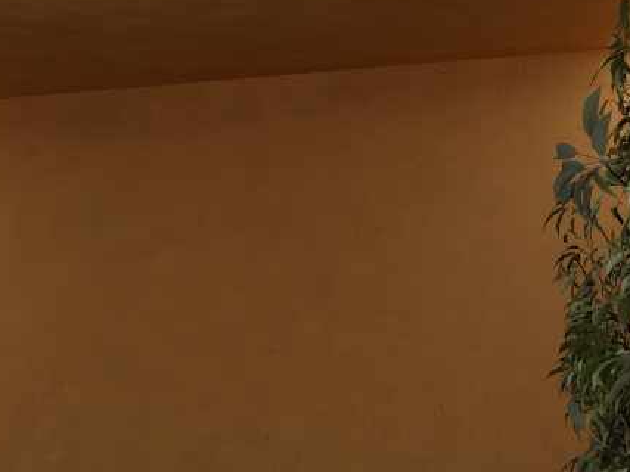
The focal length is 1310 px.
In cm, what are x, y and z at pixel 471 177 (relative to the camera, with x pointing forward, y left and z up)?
(770, -89, 33)

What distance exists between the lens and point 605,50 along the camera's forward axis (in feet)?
24.9

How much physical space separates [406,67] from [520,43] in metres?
0.75

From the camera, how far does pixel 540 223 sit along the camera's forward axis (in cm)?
760

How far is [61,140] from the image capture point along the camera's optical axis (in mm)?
8283

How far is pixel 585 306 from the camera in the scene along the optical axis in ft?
12.0

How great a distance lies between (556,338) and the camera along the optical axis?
7.54 meters

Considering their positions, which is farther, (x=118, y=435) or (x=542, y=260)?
(x=118, y=435)

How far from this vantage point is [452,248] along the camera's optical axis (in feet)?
25.3

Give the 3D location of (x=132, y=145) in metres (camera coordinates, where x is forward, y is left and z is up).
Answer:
(8.18, 1.15, 0.57)

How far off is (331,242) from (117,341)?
149cm

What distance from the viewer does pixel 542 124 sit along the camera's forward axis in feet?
25.1

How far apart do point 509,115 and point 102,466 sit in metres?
3.26

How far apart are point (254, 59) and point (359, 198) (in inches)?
41.0

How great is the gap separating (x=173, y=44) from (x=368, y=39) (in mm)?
1034

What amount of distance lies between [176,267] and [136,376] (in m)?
0.73

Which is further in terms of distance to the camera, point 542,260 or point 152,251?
point 152,251

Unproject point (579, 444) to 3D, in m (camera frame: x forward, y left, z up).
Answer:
(7.47, -1.48, -1.18)

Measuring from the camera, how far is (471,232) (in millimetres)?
7682

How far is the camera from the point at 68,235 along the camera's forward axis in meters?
8.24
